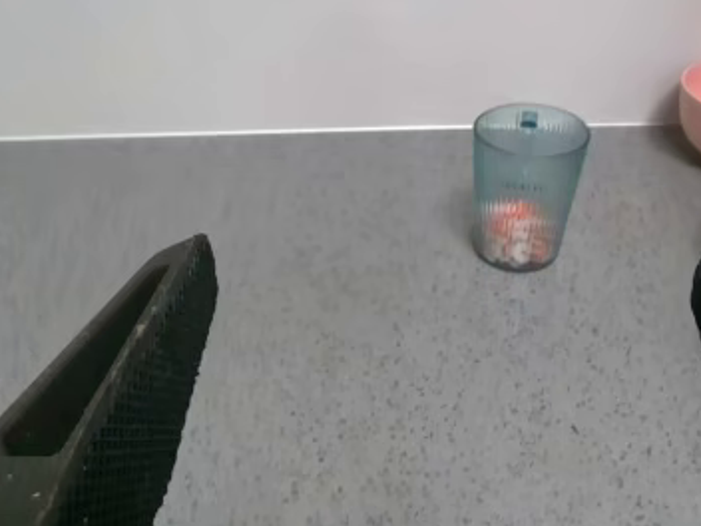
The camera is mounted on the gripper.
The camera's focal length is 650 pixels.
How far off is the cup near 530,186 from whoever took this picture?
That's 0.449 m.
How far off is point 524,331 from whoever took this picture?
That's 0.455 m.
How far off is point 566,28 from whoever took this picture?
That's 0.635 m.
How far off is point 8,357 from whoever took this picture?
That's 0.467 m.
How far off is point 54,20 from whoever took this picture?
That's 0.656 m.
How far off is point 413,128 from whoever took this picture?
That's 0.705 m.
